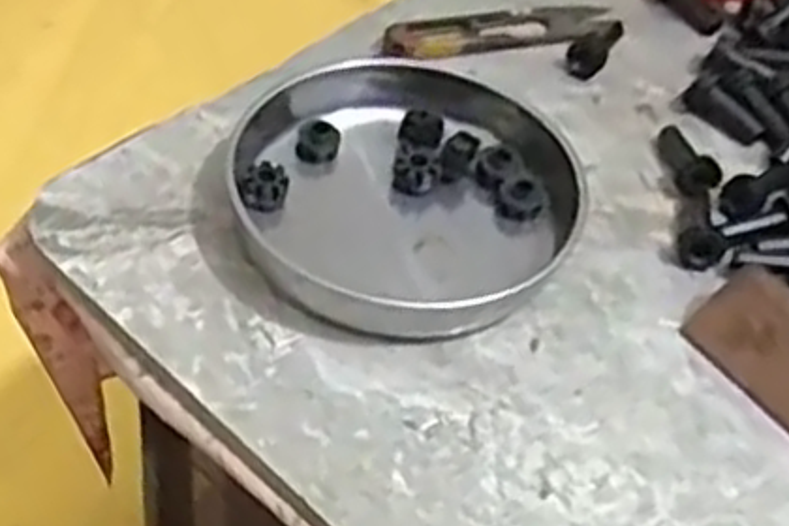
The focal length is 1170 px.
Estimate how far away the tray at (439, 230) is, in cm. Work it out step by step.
Edges: (228, 194), (587, 196)
Actual span ≈ 14.8 cm
Apparent span = √((587 − 228)² + (196 − 194)²) = 359 px
Depth = focal length × actual span / apparent span = 1170 × 14.8 / 359 = 48.2 cm
